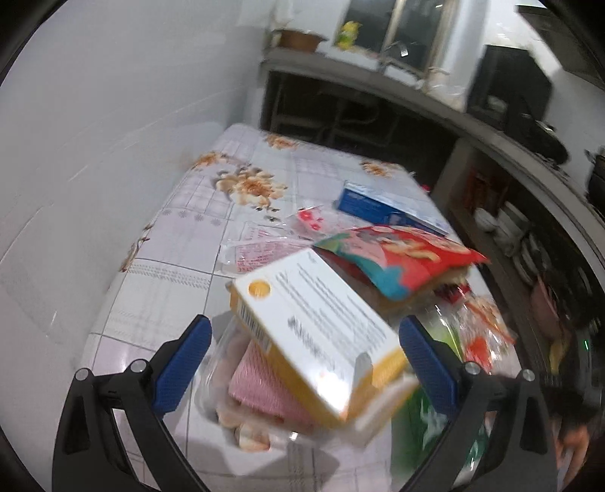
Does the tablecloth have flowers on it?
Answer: Yes, the tablecloth has a floral pattern.
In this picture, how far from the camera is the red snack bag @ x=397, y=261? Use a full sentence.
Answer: Relative to the camera, the red snack bag @ x=397, y=261 sits at a depth of 17.4 centimetres.
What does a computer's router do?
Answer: A router passes data between networks, such as a home network and the internet.
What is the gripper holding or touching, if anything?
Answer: The gripper's jaws are open around a white and yellow box, but they don't appear to be gripping it.
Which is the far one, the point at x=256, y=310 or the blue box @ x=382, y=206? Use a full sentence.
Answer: Between the point at x=256, y=310 and the blue box @ x=382, y=206, the more distant from the lens is the blue box @ x=382, y=206.
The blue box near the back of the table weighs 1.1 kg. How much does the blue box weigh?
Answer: 1.1 kg
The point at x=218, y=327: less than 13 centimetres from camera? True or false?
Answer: false
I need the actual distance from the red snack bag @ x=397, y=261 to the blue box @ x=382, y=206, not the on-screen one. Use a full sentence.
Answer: The blue box @ x=382, y=206 lies at a distance from the red snack bag @ x=397, y=261 of about 21.2 centimetres.
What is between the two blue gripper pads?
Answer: A white and yellow box
